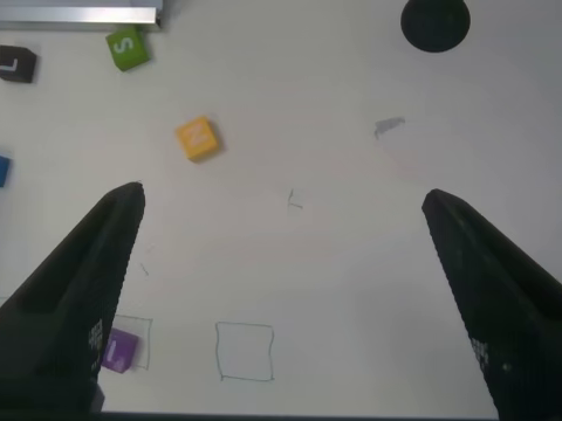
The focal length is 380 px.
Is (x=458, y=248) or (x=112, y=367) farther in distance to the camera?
(x=112, y=367)

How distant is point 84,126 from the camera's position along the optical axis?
348 millimetres

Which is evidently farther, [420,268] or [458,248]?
[420,268]

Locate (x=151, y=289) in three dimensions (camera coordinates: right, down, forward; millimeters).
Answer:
(-116, 71, 333)

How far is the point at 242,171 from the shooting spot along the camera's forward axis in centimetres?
34.0

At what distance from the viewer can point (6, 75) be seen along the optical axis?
1.119 ft

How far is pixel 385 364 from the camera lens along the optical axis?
322 millimetres

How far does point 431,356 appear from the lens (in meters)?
0.322

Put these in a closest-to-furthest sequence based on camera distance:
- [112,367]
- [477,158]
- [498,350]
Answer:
[498,350], [112,367], [477,158]

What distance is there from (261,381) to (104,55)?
335 millimetres

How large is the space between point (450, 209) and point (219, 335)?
26.5 cm

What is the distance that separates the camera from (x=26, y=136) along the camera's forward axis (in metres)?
0.349

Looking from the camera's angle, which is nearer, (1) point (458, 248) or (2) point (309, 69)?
(1) point (458, 248)

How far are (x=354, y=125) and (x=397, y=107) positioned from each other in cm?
4.1

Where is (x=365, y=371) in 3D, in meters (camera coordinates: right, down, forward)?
(0.071, 0.135, 0.322)

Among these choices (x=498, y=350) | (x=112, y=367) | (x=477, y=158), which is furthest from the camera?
(x=477, y=158)

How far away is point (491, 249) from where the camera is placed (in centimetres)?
9.5

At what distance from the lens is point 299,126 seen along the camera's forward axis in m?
0.343

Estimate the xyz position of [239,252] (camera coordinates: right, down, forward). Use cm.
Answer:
(-3.7, 3.7, 33.4)

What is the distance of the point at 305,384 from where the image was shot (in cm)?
32.2

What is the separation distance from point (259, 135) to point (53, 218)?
0.208 m

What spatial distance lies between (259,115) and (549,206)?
10.15 inches

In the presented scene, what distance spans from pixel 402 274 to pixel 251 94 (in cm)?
20.7
